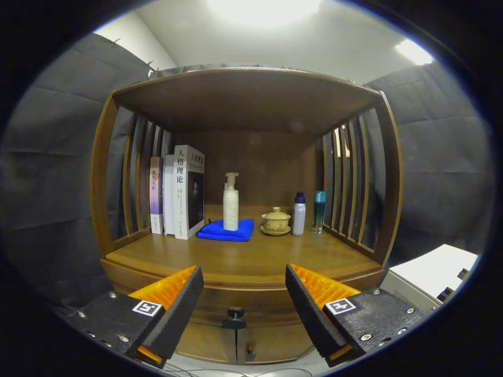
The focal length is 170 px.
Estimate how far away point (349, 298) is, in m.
0.064
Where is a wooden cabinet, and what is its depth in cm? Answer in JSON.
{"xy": [245, 173], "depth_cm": 56.5}
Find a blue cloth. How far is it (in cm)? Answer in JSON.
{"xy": [226, 235], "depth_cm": 42.4}
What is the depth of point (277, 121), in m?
0.438
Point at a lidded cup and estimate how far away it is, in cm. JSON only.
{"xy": [276, 220], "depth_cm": 44.9}
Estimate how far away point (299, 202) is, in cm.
45.7
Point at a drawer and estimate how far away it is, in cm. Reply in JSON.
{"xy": [242, 303], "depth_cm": 21.6}
